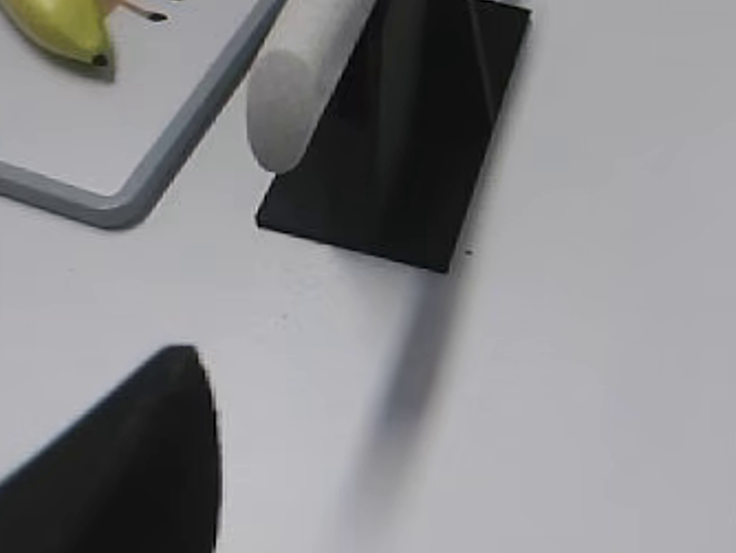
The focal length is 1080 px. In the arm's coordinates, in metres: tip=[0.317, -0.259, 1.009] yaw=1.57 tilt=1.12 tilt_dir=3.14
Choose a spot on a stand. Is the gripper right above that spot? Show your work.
Stand: pixel (399, 131)
Where the gripper would land: below the image
Error right in the image ≈ -0.028 m
Error up in the image ≈ 0.222 m
Image right, in the arm's axes = (cos(yaw), sin(yaw)) = (cos(1.57), sin(1.57)) = (0.001, 1.000)
Image up, in the arm's axes = (-sin(yaw), cos(yaw)) = (-1.000, 0.001)
Move = error right × image right + error up × image up = -0.028 × (0.001, 1.000) + 0.222 × (-1.000, 0.001) = (-0.222, -0.028) m
New position = tip + move = (0.317, -0.259) + (-0.222, -0.028) = (0.095, -0.287) m
Length of the move = √((-0.222)² + (-0.028)²) = 0.224 m
Lined up (within 0.02 m)? 0.224 ≥ 0.02, so no
